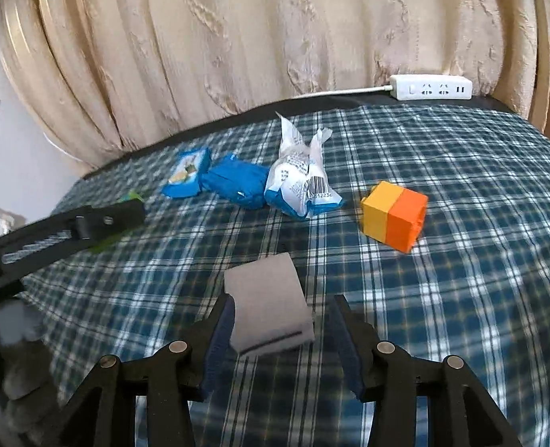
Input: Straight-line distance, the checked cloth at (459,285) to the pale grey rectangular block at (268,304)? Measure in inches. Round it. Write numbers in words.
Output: five inches
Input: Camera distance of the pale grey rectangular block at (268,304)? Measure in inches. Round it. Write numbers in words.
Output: four inches
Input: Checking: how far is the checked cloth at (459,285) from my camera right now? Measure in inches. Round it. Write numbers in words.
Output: five inches
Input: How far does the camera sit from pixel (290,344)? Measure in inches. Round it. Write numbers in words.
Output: five inches
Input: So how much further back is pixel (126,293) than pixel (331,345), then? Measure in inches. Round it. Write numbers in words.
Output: three inches
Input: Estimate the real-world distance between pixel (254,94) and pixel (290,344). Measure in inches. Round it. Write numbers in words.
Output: eighteen inches
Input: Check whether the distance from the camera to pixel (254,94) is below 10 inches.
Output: no
